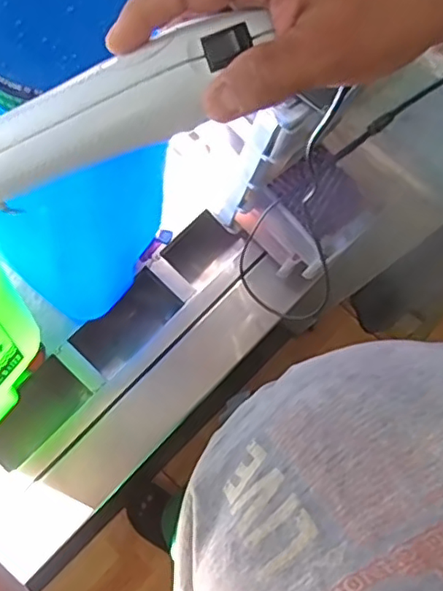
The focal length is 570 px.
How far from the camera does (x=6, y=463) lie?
2.309 feet

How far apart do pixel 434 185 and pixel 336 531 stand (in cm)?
60.3

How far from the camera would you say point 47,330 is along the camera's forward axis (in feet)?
2.462

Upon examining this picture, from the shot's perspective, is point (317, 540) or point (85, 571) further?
point (85, 571)

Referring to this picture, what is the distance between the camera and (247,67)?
10.09 inches

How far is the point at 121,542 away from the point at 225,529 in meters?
1.073

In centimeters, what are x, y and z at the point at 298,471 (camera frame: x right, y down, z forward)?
(4.3, 10.2, 32.9)

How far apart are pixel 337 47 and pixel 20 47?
0.213 metres

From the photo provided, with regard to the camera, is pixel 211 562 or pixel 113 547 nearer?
pixel 211 562

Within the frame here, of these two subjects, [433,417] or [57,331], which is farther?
[57,331]

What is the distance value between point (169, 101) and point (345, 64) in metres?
0.078

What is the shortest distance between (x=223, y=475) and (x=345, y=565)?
146mm

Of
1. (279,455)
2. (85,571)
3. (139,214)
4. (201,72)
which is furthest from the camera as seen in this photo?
(85,571)

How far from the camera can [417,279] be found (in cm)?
160.6

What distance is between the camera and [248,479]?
1.168ft

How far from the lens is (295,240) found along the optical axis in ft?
2.448

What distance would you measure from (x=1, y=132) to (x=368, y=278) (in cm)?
89.2

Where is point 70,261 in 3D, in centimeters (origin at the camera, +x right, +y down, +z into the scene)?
(-18.9, -4.1, 69.2)

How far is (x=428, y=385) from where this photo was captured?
0.337 metres

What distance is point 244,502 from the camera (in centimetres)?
33.9

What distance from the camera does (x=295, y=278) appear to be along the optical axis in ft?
2.653

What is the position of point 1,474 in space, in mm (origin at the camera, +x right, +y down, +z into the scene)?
(-284, 231, 687)

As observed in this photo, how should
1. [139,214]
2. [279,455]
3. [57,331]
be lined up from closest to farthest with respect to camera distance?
1. [279,455]
2. [139,214]
3. [57,331]
